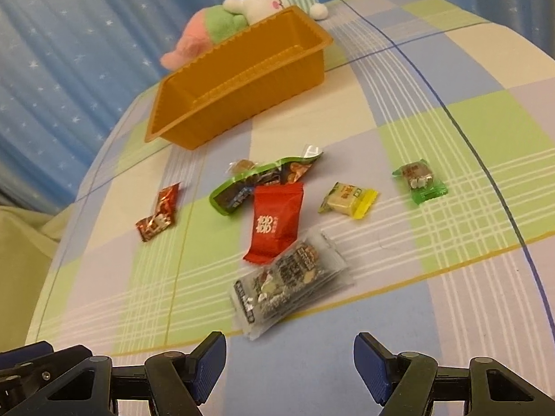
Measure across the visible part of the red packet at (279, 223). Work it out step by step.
True span ~ 3.6 cm
Opposite edges: (253, 219), (298, 226)
Span in pixels = sqrt((298 - 253)**2 + (226 - 219)**2) = 46 px
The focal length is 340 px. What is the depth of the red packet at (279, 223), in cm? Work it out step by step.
Distance from the camera = focal length * true span / span in pixels = 340 * 3.6 / 46 = 26.6 cm
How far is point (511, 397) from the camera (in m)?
0.068
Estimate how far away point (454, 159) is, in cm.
24.8
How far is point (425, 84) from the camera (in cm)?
31.7
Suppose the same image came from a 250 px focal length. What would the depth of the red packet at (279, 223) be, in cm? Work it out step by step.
Distance from the camera = focal length * true span / span in pixels = 250 * 3.6 / 46 = 19.6 cm
